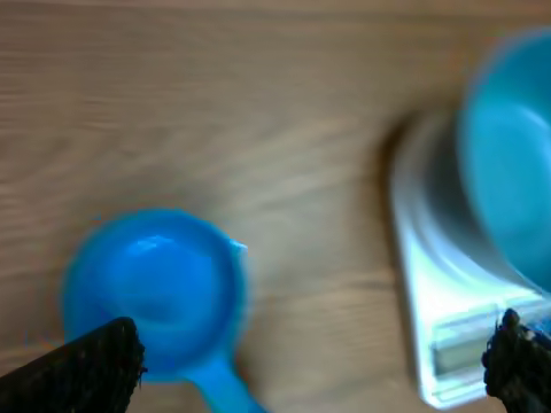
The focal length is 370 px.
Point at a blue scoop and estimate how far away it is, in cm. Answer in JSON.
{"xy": [156, 274], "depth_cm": 22.8}
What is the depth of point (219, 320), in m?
0.22
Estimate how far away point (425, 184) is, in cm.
25.7
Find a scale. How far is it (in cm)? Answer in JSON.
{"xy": [460, 297], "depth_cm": 27.4}
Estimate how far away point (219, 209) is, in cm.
25.3
